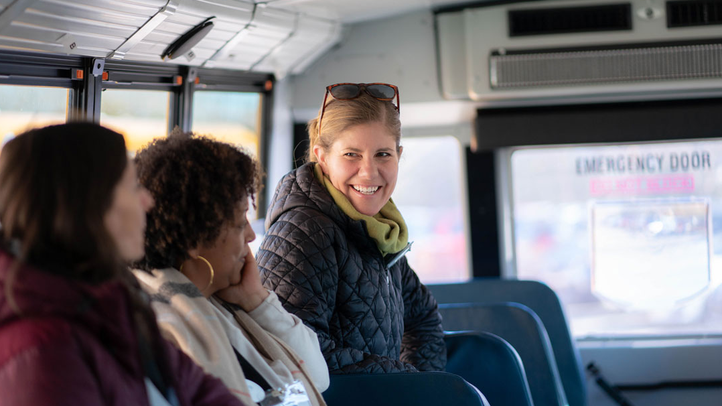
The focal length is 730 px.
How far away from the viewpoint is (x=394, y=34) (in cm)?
423

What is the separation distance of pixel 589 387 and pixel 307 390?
3091mm

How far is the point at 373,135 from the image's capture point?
7.75 ft

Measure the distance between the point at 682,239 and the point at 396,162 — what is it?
8.70 feet

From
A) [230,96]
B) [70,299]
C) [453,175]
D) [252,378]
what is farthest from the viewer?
[453,175]

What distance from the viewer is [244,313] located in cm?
171

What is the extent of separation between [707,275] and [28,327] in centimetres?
419

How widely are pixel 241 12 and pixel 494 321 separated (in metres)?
1.82

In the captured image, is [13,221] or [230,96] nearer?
[13,221]

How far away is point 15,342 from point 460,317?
2738 millimetres

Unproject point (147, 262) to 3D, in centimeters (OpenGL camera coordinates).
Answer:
(-46, -13, -155)

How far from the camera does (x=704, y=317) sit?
14.4 feet

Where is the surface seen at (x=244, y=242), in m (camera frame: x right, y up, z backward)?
(-0.27, -0.09, -1.66)

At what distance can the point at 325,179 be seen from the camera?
237 centimetres

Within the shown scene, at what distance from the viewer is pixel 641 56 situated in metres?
3.97

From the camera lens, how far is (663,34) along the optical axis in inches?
157

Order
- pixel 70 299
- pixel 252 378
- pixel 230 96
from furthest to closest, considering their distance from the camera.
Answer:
pixel 230 96 → pixel 252 378 → pixel 70 299

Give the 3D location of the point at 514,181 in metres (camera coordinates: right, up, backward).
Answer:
(0.94, 0.13, -4.49)

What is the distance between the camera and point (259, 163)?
172 cm

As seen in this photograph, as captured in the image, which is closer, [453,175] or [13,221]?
[13,221]

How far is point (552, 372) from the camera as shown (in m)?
3.33

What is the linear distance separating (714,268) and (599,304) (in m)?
0.69
